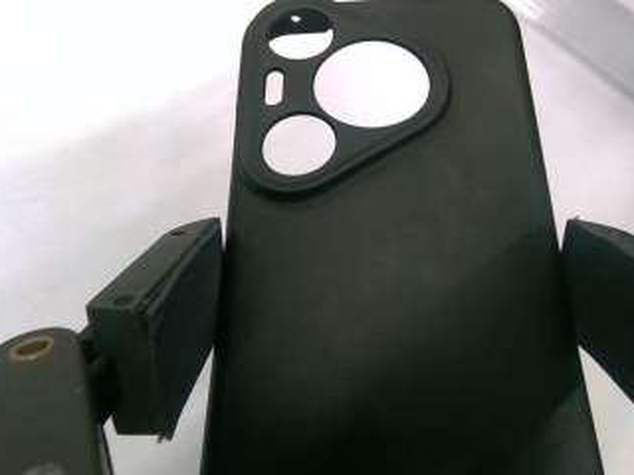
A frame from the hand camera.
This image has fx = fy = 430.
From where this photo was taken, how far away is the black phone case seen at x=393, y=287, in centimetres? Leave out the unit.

9.1

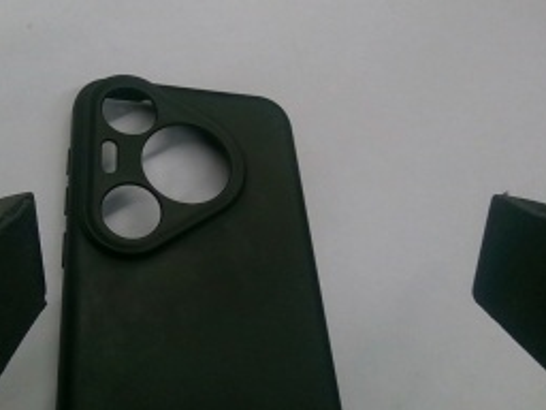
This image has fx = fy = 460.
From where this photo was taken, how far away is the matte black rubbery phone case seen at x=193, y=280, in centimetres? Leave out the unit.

13.6

